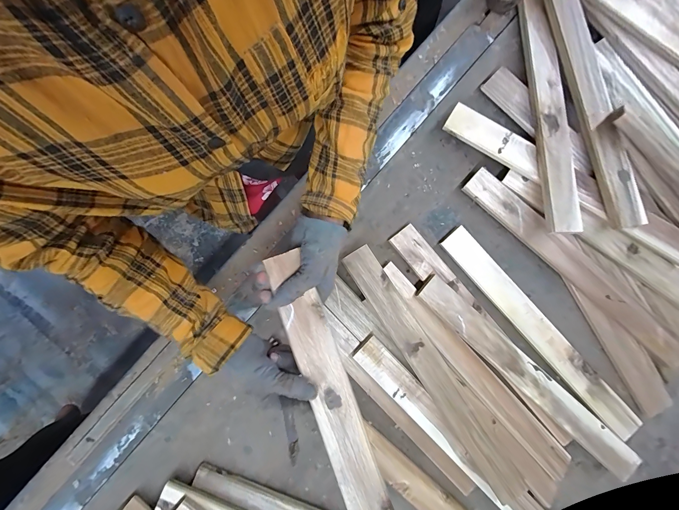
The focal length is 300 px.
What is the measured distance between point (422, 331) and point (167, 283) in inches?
14.80

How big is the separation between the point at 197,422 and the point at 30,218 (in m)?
0.411

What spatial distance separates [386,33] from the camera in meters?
0.301

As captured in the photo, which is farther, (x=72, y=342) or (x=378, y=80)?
(x=72, y=342)

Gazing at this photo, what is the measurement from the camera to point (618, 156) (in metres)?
0.496

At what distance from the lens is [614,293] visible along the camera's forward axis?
0.518 m

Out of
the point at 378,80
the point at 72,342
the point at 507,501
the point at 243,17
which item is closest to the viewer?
the point at 243,17

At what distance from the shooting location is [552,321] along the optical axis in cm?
54.1

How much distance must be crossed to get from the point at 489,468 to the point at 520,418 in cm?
9.8

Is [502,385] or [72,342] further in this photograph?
[72,342]

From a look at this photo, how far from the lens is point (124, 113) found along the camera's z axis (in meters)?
0.172

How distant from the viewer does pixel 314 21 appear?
7.34 inches

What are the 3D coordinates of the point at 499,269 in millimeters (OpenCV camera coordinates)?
(281, 25, 533)

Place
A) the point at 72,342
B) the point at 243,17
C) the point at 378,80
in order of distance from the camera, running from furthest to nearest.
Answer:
the point at 72,342
the point at 378,80
the point at 243,17

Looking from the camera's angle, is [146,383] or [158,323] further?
[146,383]

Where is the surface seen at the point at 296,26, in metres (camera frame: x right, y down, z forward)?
(-0.026, -0.135, 0.179)

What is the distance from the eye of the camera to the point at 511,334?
0.542 m

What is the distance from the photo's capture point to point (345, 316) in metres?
0.522

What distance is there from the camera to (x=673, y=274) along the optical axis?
0.522 metres

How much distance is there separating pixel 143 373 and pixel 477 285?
590mm

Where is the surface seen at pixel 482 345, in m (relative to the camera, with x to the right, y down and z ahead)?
(0.240, 0.153, 0.510)

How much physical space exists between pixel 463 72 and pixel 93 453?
3.000 feet

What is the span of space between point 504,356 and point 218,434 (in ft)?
1.648
